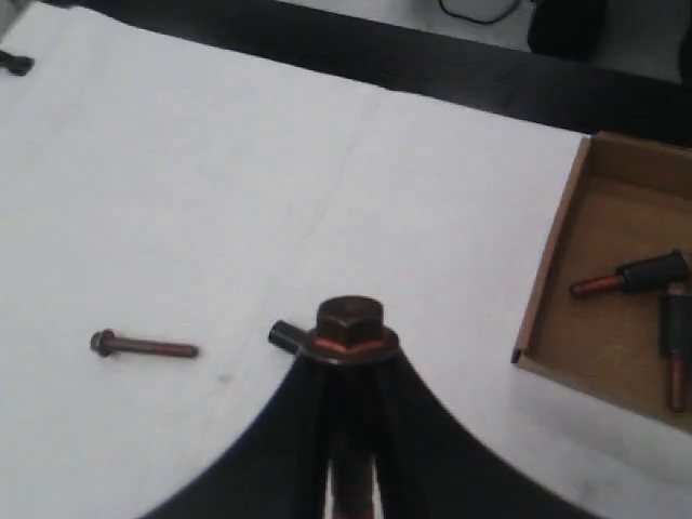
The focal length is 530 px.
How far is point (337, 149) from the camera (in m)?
0.424
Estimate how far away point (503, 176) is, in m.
0.384
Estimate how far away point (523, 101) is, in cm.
40.7
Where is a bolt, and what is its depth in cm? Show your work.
Position in the image: (351, 319)
Opposite edges: (317, 323), (383, 323)
Size in pixels = 383 - 317 = 66 px
True size ≈ 1.4 cm
Distance = focal length · true size / size in pixels = 530 · 1.4 / 66 = 11.2 cm
